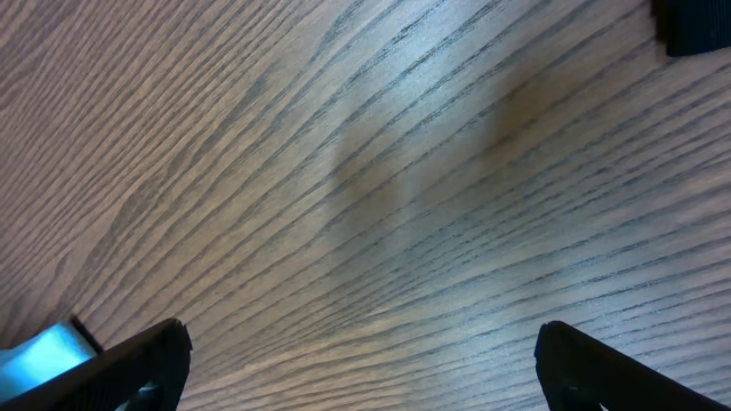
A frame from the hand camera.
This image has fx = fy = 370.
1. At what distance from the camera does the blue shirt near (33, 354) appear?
26.0 centimeters, roughly.
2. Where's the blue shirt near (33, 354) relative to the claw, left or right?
I'm going with left.
